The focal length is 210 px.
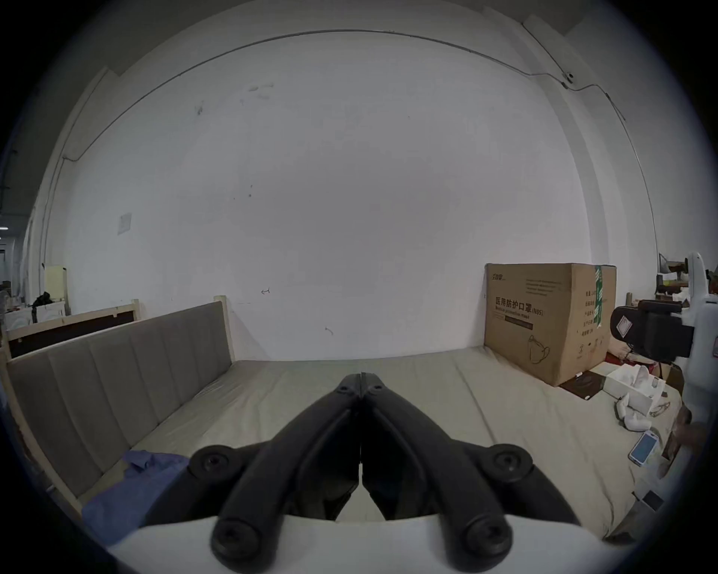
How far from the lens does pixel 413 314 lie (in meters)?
1.117

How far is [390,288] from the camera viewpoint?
110.0 centimetres

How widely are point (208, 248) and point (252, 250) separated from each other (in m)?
0.301

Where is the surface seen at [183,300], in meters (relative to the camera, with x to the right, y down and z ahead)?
(-1.108, 0.079, 1.037)

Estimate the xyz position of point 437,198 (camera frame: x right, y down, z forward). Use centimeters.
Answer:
(43.9, -50.0, 107.5)

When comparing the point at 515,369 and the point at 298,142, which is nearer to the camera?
the point at 515,369

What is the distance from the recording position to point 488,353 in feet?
3.314

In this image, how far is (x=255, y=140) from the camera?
3.261 feet

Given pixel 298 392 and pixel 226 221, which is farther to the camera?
pixel 226 221

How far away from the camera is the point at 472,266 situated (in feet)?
3.659

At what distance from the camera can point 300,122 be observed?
100.0cm

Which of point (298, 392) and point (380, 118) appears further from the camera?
point (380, 118)

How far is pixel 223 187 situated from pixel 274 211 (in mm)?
403

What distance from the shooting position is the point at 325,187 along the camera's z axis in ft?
3.422

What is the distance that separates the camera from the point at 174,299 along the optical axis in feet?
3.385

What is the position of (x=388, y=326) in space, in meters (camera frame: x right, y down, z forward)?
(0.154, 0.205, 1.113)

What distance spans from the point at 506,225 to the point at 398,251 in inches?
29.45

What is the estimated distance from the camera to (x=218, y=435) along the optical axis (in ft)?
1.478

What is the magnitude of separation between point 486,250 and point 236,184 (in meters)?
1.522

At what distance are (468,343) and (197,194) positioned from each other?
1.914 metres

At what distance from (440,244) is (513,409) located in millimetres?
875
